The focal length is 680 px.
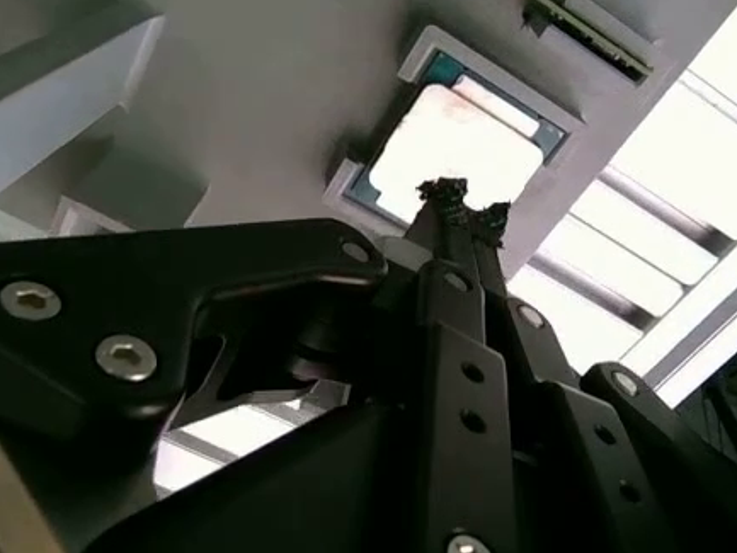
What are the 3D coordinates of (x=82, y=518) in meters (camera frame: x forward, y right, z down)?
(0.068, -0.028, 0.024)

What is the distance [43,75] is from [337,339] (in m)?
0.09

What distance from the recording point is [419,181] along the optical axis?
0.21 meters

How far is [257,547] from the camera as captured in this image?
0.209ft

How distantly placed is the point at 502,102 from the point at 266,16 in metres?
0.07

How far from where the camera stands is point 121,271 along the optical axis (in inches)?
3.42

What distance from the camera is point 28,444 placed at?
73mm

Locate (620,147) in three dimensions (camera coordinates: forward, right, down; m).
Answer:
(0.215, 0.082, -0.042)

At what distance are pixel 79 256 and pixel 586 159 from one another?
174 mm

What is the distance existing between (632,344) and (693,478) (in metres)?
0.17

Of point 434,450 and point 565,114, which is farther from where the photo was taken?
point 565,114

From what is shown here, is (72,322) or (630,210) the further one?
(630,210)

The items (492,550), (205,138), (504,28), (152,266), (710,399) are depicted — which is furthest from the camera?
(710,399)

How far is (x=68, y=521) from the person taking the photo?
67 millimetres

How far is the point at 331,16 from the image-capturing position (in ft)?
0.66

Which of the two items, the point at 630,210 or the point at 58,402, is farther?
the point at 630,210

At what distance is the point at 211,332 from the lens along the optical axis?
9.6 centimetres

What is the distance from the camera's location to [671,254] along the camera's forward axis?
242 mm

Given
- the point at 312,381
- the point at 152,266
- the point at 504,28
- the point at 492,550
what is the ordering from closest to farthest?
the point at 492,550
the point at 152,266
the point at 312,381
the point at 504,28

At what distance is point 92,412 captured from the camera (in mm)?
69

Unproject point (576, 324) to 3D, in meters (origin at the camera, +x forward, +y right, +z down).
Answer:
(0.260, 0.081, 0.019)

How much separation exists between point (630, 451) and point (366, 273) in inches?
1.89

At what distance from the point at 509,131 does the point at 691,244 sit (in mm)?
90
